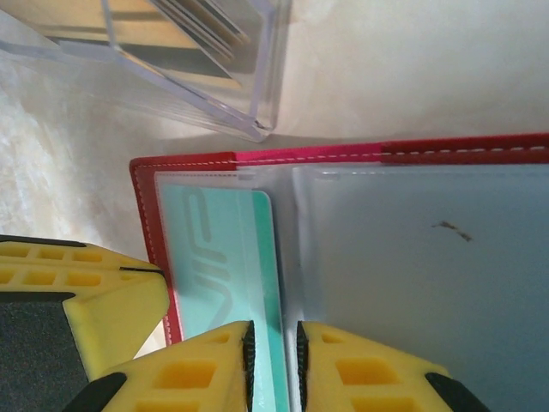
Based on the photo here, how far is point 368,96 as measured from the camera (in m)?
0.079

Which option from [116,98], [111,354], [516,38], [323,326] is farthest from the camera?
[116,98]

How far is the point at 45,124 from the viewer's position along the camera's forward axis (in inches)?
7.88

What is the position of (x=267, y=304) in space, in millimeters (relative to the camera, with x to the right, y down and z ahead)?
(-2, 29, 104)

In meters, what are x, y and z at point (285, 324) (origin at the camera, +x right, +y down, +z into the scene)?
(0.003, 0.035, 0.104)

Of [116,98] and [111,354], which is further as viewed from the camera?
[116,98]

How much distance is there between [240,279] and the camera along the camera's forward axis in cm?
10.9

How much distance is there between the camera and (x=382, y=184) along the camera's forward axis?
80 mm

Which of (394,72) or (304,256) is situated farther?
(304,256)

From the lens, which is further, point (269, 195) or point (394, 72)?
point (269, 195)

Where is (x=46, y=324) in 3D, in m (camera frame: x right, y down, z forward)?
(-0.063, 0.031, 0.092)

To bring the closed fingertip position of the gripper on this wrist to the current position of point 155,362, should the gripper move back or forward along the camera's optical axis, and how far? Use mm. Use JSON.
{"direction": "back", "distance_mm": 25}

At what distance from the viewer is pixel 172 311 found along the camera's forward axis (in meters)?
0.138

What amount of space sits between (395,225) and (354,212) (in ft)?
0.033

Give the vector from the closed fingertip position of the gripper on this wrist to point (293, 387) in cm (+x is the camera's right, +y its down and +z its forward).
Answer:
(0.5, 2.1, 1.4)

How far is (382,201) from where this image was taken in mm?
81

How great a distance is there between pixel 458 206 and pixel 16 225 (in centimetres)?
33.2

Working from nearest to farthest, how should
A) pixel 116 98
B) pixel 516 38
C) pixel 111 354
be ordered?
pixel 516 38 → pixel 111 354 → pixel 116 98

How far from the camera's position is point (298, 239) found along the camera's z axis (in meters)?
0.095

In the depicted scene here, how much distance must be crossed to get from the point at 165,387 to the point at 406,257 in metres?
0.060

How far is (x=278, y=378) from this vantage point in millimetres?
110

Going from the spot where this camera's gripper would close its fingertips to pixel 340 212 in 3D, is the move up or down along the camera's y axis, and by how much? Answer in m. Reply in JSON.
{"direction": "up", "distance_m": 0.035}

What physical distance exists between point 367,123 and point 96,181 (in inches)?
5.82

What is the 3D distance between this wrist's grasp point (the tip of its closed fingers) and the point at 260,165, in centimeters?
4.8

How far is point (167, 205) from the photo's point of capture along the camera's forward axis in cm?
12.5

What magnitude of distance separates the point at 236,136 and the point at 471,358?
87mm

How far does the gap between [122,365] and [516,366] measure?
8.3cm
